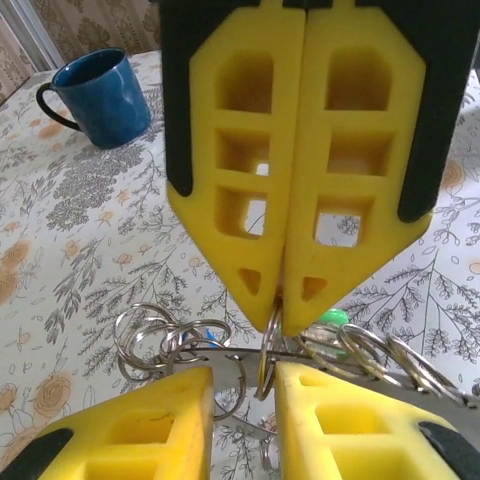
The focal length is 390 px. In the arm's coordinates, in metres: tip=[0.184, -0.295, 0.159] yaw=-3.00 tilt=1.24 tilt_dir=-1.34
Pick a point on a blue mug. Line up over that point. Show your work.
Blue mug: pixel (98, 87)
Where the gripper would land: below the image
Gap right in the image ≈ -0.164 m
Gap up in the image ≈ 0.360 m
Image right, in the arm's axes = (cos(yaw), sin(yaw)) = (cos(-3.00), sin(-3.00)) = (-0.990, -0.141)
Image up, in the arm's axes = (-sin(yaw), cos(yaw)) = (0.141, -0.990)
Move = gap right · image right + gap up · image up = -0.164 · (-0.990, -0.141) + 0.360 · (0.141, -0.990) = (0.213, -0.333) m
Target = tip + move = (0.184, -0.295) + (0.213, -0.333) = (0.397, -0.628) m
Length of the move = √(0.213² + (-0.333)²) = 0.395 m
Lined up before moving (within 0.02 m)? 0.395 ≥ 0.02, so no
